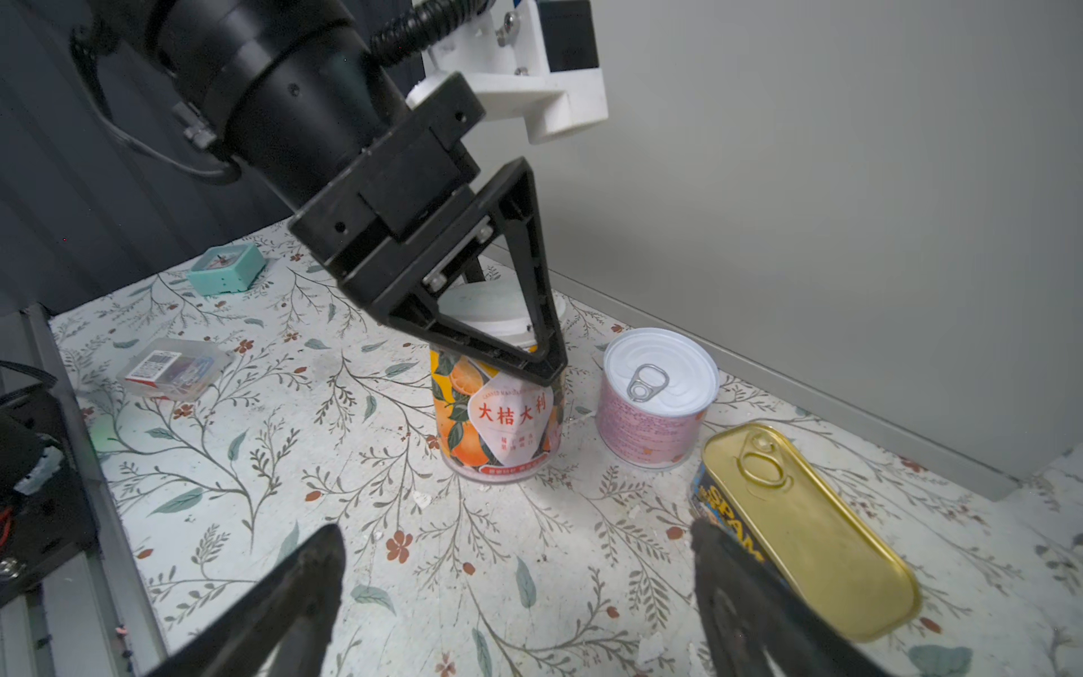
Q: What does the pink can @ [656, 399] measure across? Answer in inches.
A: 2.6 in wide.
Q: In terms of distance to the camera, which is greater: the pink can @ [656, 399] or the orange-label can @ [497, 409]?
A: The farther one is the pink can.
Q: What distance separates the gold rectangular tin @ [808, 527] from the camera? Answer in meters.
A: The gold rectangular tin @ [808, 527] sits about 0.194 m away.
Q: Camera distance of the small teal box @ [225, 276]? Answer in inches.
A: 17.6 in from the camera.
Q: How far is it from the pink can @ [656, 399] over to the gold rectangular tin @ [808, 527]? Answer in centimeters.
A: About 9.4 cm apart.
